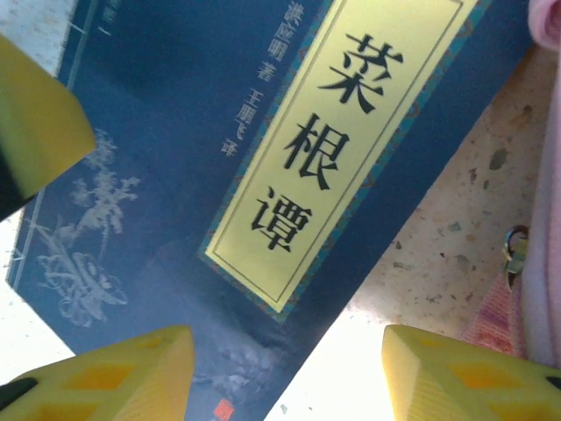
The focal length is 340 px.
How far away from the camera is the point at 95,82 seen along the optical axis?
117mm

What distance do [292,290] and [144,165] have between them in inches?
2.49

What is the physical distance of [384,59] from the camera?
0.081 m

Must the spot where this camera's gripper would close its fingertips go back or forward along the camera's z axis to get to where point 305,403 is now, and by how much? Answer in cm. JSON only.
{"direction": "forward", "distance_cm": 2.5}

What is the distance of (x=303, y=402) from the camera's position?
11.8 cm

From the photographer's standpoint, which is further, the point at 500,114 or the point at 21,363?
the point at 21,363

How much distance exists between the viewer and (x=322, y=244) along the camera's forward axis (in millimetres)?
95

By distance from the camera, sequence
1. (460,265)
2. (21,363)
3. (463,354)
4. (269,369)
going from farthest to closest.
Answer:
(21,363) > (269,369) > (460,265) > (463,354)

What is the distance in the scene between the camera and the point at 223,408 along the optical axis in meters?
0.123

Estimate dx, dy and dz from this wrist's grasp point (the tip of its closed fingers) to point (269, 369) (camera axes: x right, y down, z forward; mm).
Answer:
(-5, 17, 21)

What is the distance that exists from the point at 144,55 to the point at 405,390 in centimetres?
11.9

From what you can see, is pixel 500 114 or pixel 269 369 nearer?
pixel 500 114

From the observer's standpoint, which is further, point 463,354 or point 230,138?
point 230,138

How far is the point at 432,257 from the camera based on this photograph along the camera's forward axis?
3.74 inches

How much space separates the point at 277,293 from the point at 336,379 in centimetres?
3.7

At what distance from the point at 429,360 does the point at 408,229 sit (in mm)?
37

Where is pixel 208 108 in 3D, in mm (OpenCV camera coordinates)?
(-22, -31, 101)

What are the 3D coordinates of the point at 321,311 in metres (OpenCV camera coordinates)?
(0.011, 0.028, 0.099)

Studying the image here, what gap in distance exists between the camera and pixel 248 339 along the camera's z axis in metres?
0.114

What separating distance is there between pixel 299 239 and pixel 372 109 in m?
0.039

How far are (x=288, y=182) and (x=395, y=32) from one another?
0.146 ft

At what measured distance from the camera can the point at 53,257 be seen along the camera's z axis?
0.456 ft

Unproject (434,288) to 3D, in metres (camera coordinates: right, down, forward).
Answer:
(0.043, 0.021, 0.096)

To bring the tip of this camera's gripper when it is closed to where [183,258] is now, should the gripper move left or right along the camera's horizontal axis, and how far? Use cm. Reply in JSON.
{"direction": "left", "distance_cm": 3.4}

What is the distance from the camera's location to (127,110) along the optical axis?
4.44 inches

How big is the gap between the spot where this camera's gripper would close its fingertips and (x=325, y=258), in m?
0.025

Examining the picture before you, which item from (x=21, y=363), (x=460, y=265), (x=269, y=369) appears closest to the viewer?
(x=460, y=265)
